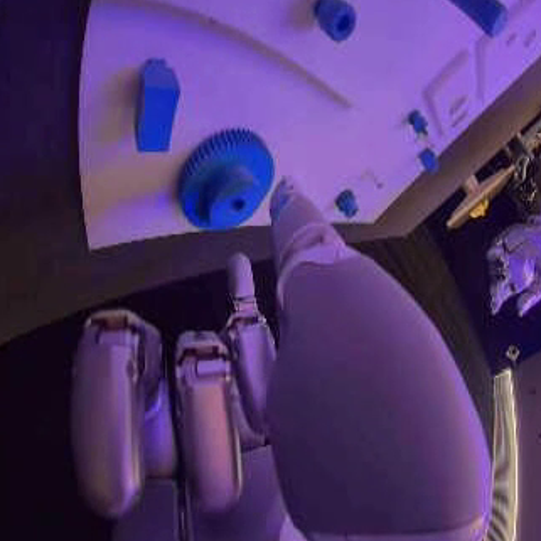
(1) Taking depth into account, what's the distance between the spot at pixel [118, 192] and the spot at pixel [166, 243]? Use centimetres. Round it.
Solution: 6 centimetres
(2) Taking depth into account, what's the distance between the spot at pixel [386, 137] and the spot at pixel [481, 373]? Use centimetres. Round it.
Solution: 208 centimetres
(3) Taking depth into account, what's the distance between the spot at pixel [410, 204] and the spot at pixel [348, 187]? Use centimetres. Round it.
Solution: 27 centimetres
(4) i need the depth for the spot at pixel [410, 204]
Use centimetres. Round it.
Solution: 41 centimetres
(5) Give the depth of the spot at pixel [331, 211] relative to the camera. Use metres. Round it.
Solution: 0.26 metres
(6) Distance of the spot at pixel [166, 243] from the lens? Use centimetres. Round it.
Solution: 16 centimetres
